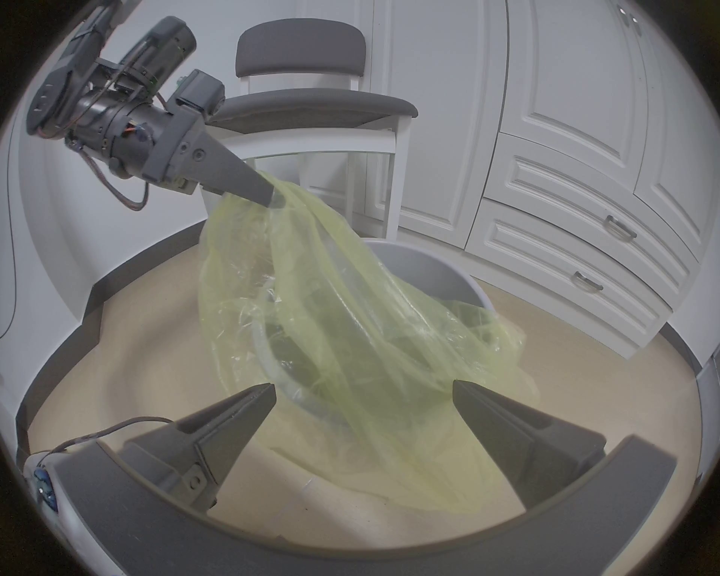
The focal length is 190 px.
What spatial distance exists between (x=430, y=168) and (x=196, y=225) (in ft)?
3.260

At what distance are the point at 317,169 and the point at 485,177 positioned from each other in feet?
2.159

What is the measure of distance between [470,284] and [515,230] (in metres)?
0.432

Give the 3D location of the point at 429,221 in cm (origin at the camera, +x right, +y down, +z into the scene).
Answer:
(23.2, -22.4, 60.2)

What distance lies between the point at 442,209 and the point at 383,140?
35.0 cm

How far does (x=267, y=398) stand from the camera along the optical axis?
82 millimetres

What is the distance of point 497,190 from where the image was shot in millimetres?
422

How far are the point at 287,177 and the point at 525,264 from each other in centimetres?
121.3

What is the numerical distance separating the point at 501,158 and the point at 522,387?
55.0cm

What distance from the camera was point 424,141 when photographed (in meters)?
0.468

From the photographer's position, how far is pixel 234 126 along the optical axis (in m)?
0.284

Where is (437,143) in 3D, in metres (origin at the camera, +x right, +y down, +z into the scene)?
(0.220, -0.415, 0.452)

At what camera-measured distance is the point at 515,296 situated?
541 mm

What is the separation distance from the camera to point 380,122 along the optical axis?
32.1 centimetres

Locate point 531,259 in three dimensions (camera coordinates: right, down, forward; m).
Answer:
(0.503, -0.086, 0.452)

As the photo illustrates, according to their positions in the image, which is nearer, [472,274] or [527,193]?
[527,193]

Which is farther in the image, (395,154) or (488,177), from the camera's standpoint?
(488,177)

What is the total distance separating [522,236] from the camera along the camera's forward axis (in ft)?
1.449

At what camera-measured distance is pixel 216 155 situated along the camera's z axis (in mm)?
79

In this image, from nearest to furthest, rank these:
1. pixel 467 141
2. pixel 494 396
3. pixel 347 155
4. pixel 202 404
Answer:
1. pixel 494 396
2. pixel 202 404
3. pixel 467 141
4. pixel 347 155

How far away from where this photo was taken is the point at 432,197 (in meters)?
0.552

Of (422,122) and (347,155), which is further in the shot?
(347,155)

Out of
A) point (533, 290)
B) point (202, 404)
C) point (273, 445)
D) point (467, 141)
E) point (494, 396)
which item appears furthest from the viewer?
point (533, 290)
